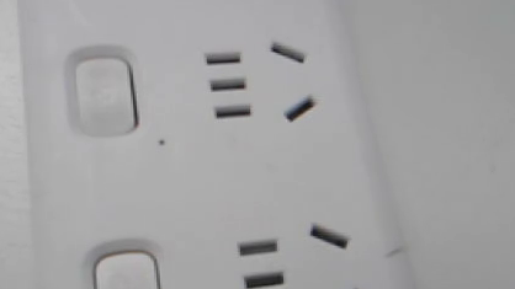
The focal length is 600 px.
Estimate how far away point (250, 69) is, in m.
0.115
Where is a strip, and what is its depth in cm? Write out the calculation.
Position in the image: (223, 192)
Opposite edges: (33, 224), (388, 202)
Size in the image = sqrt((388 - 33)**2 + (224 - 202)**2) = 356 px
Actual size ~ 6.2 cm
Depth = focal length * actual size / size in the image = 600 * 6.2 / 356 = 10.4 cm
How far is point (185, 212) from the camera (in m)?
0.104
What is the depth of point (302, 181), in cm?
10.8
